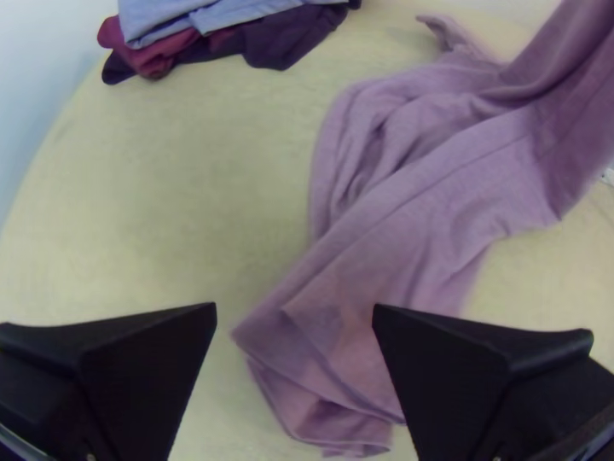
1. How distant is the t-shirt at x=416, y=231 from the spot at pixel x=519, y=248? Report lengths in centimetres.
9.0 cm.
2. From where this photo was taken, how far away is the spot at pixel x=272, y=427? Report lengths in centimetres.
13.7 cm.
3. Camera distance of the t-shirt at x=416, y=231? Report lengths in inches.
6.3 in.
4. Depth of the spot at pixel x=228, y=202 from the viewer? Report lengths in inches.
7.7 in.
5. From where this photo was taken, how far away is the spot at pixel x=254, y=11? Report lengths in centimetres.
23.6 cm.
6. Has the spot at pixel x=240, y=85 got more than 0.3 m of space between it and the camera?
No.
